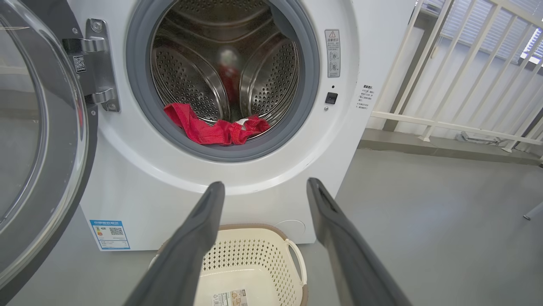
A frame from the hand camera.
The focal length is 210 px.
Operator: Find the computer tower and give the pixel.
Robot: I'd need a view that shows the computer tower, and this one doesn't.
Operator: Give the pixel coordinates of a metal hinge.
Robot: (99, 63)
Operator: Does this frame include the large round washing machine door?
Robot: yes
